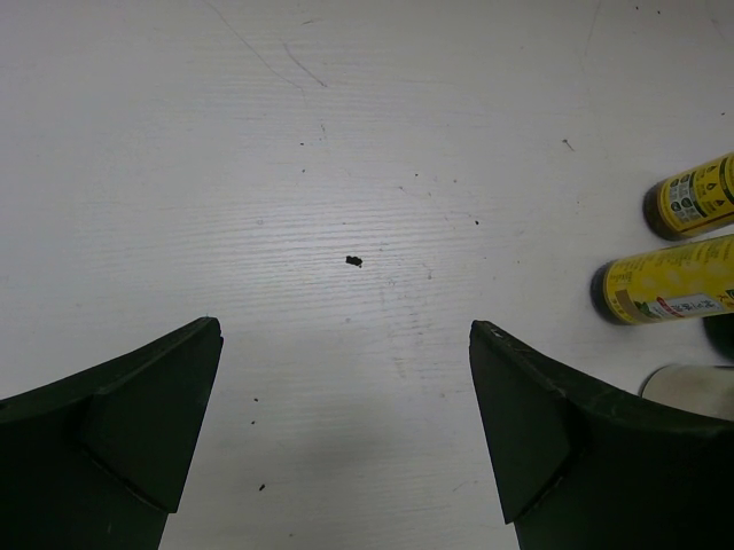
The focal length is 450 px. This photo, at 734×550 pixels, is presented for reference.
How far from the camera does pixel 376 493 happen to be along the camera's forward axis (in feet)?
0.86

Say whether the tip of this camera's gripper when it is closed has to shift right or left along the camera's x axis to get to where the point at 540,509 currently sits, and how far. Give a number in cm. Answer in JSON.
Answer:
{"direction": "right", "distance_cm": 4.3}

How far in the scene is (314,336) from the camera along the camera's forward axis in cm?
27.0

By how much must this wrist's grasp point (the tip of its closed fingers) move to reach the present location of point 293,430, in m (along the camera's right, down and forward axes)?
(-0.032, 0.071, 0.110)

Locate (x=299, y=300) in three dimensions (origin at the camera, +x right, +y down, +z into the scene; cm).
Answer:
(-3.5, 1.3, 27.2)

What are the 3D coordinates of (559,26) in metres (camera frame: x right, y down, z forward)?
(0.148, -0.187, 0.329)

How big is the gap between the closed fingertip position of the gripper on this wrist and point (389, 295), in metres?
0.13

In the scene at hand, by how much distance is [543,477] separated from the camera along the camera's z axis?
0.298ft

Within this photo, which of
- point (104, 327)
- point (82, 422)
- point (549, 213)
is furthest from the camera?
point (549, 213)

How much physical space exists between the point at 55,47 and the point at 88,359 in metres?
0.19

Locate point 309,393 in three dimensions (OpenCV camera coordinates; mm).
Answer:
(-29, 67, 264)

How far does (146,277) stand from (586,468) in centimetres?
25.0

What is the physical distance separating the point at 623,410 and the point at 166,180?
267 mm

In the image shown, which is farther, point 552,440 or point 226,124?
point 226,124

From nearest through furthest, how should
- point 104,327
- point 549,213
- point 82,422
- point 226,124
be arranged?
point 82,422
point 104,327
point 226,124
point 549,213

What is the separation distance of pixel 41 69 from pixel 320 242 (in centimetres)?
20.0

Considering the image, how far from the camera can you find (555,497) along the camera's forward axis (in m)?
0.09

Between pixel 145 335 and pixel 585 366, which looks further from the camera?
pixel 585 366

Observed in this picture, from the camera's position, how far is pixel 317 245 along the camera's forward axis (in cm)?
27.8

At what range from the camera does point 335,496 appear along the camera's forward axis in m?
0.26

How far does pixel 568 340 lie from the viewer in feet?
0.96

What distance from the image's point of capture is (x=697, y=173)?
27.4cm

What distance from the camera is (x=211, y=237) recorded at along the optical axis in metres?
0.27

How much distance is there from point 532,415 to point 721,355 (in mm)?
299

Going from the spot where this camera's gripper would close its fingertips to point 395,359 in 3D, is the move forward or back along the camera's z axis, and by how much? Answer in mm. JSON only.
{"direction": "forward", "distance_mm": 125}

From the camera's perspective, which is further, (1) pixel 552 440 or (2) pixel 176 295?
(2) pixel 176 295
